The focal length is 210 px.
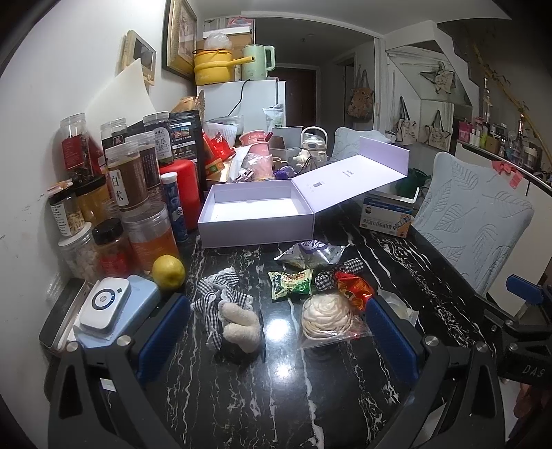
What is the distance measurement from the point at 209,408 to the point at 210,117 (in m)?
1.255

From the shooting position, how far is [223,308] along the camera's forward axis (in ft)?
0.671

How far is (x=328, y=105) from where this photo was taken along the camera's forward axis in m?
3.176

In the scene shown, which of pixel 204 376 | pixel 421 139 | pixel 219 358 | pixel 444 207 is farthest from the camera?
pixel 421 139

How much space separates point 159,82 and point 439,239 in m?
1.219

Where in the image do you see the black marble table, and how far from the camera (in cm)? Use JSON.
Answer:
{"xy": [396, 262], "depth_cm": 35.5}

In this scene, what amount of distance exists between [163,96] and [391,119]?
6.753 feet

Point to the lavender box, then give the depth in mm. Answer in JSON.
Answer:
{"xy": [255, 207], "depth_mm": 552}

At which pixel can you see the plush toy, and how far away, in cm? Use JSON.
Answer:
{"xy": [238, 325], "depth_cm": 19.7}

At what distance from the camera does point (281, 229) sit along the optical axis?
0.402 m

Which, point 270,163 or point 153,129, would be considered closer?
point 153,129

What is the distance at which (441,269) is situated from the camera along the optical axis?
326mm

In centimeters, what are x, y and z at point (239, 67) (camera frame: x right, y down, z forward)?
(-22.7, -106.8, 104.6)

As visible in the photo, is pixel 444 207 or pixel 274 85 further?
pixel 274 85

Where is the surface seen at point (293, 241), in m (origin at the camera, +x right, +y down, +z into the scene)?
(0.037, 0.017, 0.419)

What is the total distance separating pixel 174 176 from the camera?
13.99 inches

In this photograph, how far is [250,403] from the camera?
16.6cm

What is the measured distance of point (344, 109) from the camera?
2800mm

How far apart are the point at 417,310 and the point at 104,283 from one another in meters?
0.475

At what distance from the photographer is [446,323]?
22.2 cm
